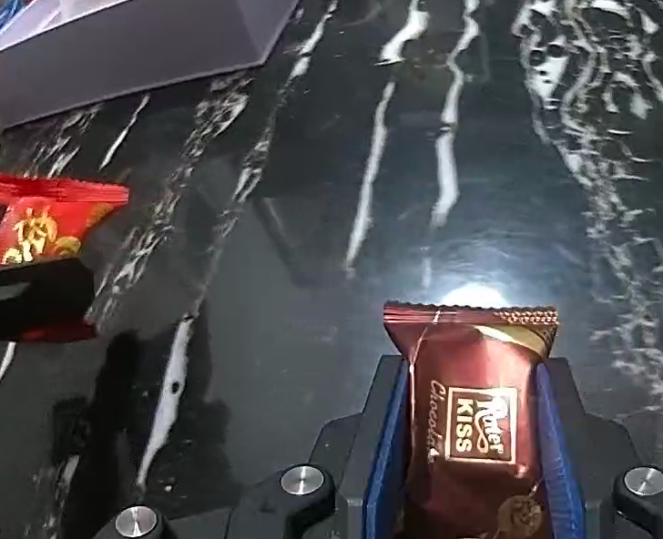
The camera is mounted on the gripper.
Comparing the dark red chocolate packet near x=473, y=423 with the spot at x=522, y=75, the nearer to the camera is the dark red chocolate packet near x=473, y=423.
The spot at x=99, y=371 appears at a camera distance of 0.19 meters.
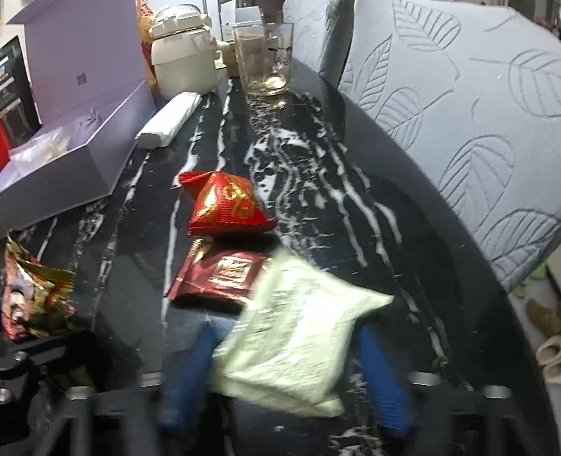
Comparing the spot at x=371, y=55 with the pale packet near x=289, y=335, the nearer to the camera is the pale packet near x=289, y=335.
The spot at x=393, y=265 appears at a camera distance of 0.15 meters.
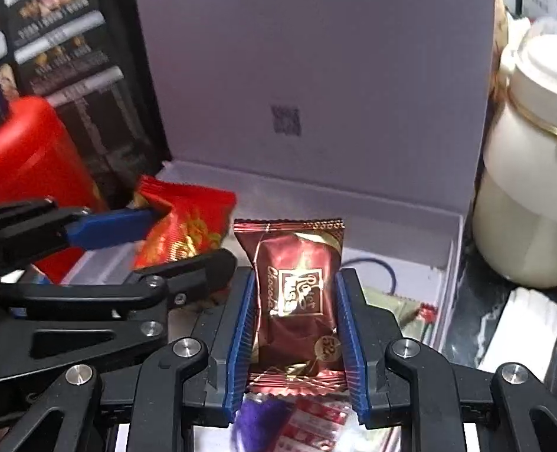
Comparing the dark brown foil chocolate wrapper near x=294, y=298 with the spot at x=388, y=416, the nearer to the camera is the spot at x=388, y=416.
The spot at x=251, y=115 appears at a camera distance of 0.21 meters.
